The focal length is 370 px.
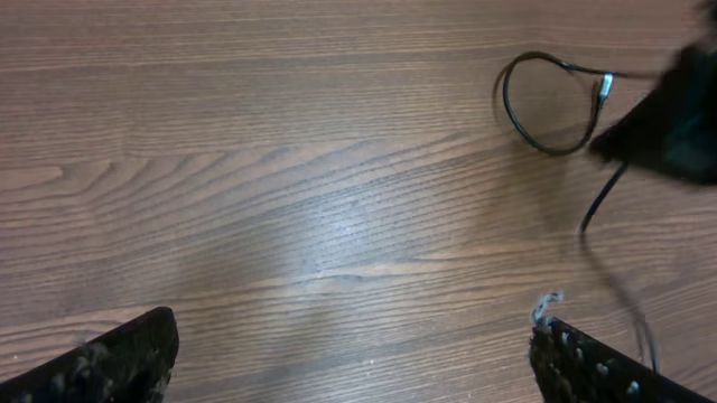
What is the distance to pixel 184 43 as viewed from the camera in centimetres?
34.2

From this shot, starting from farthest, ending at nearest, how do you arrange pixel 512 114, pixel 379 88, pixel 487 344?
pixel 512 114 → pixel 379 88 → pixel 487 344

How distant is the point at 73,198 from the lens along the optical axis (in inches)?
11.75

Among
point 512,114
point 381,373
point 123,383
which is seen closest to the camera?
point 123,383

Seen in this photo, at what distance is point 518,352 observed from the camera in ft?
1.147

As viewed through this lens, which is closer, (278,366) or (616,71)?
(278,366)

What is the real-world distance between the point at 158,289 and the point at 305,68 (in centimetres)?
24.2

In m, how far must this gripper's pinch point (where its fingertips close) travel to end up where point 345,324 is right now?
0.240

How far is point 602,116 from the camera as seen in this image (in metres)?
0.425

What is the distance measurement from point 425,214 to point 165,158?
24.4cm

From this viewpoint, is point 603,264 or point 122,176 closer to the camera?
point 122,176

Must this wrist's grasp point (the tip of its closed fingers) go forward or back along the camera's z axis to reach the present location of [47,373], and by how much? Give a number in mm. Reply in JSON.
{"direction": "back", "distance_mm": 35}

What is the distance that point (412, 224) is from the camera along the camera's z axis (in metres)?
0.353

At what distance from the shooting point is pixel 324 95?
1.181ft

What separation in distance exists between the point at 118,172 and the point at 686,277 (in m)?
0.591

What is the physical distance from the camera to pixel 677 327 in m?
0.390

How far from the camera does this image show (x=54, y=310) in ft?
0.923

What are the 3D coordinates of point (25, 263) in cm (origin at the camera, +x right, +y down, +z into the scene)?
(-26.3, 4.8, 28.3)

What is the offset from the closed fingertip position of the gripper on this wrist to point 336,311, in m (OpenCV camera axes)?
(-0.020, 0.064, 0.228)

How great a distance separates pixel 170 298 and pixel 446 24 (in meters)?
0.392

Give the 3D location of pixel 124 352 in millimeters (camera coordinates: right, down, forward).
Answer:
(-48, 31, 74)

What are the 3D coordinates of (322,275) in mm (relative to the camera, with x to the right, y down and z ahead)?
(-34, 66, 327)

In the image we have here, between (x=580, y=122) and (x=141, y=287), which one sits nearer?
(x=141, y=287)

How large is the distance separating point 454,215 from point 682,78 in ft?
0.649

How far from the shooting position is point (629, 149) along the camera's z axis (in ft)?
0.875

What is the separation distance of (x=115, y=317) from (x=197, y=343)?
0.220ft

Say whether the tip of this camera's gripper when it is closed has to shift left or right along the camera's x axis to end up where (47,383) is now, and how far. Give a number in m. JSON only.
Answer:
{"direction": "left", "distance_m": 0.049}
